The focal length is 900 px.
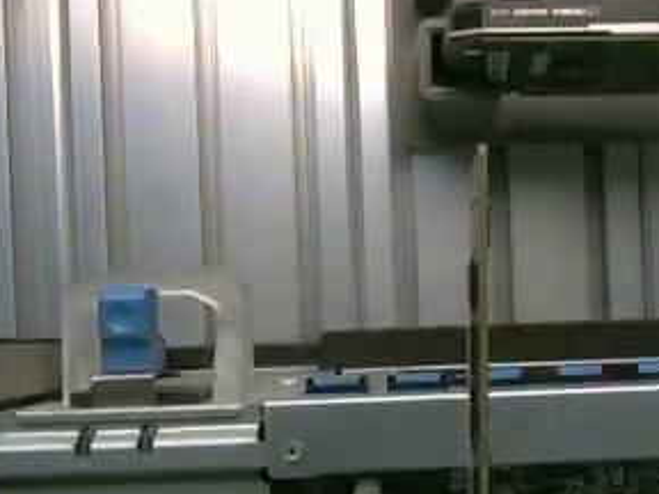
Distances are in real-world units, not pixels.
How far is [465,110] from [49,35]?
17.6cm

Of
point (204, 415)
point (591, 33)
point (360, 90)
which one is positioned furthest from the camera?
point (360, 90)

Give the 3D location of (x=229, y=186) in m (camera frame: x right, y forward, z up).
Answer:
(-0.040, 0.381, 0.024)

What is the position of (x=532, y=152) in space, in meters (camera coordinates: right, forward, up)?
(0.084, 0.372, 0.039)

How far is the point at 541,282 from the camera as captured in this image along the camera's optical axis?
0.37 m

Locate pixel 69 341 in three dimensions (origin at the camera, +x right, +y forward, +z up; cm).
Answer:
(-6.6, 23.8, -2.5)

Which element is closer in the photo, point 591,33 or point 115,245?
point 591,33

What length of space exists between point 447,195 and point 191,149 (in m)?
0.11

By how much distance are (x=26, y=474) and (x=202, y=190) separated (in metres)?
0.19

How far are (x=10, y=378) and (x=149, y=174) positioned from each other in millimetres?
169

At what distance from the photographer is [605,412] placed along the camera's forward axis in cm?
19.6

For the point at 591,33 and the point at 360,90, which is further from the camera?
the point at 360,90

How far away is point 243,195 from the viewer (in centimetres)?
38.0

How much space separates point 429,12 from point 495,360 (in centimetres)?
14.4

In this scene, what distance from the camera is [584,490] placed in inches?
13.34

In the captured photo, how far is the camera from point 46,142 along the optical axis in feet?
1.28

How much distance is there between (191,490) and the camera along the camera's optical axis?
207 millimetres

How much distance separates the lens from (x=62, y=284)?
382mm

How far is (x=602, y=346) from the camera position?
0.35m

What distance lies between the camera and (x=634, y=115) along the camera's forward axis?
1.194ft

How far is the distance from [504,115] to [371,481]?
155 millimetres

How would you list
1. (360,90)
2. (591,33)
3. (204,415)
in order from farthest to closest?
1. (360,90)
2. (591,33)
3. (204,415)
